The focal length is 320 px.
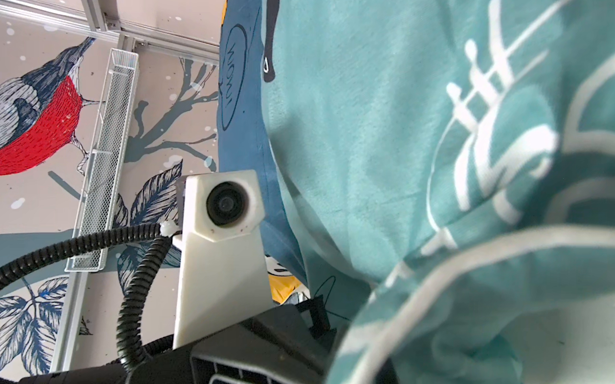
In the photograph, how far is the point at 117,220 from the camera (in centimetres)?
82.9

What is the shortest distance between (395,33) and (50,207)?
89.2cm

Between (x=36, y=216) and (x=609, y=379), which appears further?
(x=36, y=216)

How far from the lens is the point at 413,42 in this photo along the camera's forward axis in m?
0.107

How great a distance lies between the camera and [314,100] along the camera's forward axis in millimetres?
174

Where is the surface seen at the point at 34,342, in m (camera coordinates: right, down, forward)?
(-0.523, 0.269, 0.760)

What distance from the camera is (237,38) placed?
1.678ft

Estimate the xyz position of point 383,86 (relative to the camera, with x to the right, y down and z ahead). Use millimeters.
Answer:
(31, -40, 122)

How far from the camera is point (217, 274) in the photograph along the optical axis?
0.586 feet

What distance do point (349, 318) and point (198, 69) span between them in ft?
2.940

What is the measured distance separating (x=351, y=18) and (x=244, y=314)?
0.150 m

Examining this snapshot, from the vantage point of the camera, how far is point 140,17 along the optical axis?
2.784 ft

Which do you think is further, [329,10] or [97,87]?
[97,87]

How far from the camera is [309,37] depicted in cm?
17.2

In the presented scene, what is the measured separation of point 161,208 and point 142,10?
454 millimetres

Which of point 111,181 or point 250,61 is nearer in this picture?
point 250,61

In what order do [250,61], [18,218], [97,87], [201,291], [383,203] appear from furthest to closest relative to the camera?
1. [97,87]
2. [18,218]
3. [250,61]
4. [201,291]
5. [383,203]

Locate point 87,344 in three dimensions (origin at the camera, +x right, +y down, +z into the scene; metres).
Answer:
(-0.441, 0.285, 0.781)

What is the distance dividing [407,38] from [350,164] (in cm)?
6.0

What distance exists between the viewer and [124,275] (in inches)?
32.15

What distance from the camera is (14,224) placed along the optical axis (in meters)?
0.772

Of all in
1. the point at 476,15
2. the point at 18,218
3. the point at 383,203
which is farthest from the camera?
the point at 18,218

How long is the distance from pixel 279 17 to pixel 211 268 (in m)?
0.145
